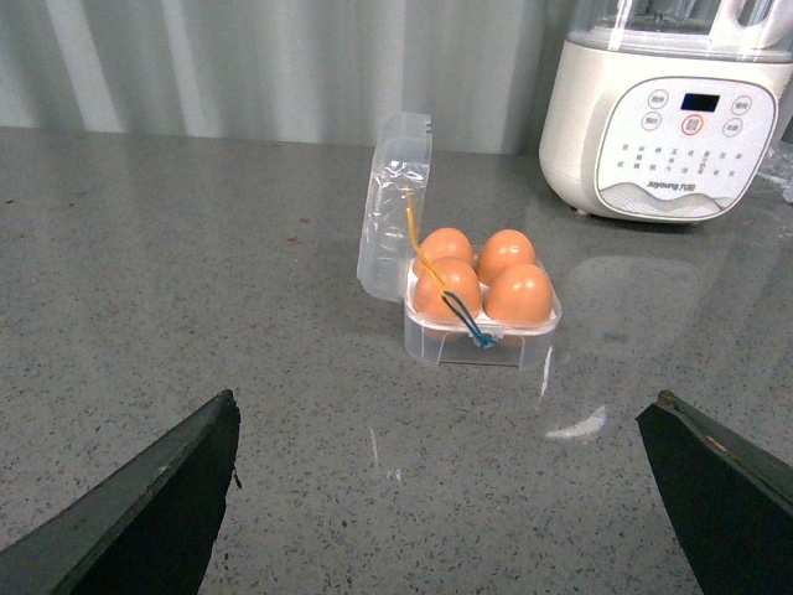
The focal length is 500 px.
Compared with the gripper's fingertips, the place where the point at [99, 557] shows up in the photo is lower.
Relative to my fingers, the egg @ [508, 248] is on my right.
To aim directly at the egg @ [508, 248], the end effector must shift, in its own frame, down.
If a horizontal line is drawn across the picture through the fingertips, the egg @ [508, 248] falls above it.
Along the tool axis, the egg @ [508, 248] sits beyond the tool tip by 237 millimetres.
